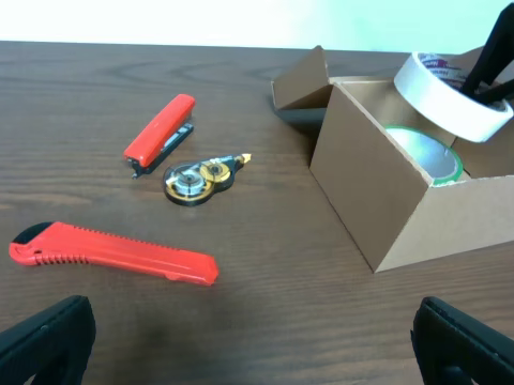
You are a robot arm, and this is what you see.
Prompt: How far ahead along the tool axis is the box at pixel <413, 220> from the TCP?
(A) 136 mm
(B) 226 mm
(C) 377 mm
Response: (A) 136 mm

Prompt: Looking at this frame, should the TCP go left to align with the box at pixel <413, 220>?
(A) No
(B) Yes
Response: (A) No

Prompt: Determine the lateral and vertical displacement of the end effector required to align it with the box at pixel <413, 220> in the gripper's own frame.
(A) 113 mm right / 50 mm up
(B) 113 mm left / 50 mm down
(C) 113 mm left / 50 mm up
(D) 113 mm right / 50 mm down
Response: (D) 113 mm right / 50 mm down

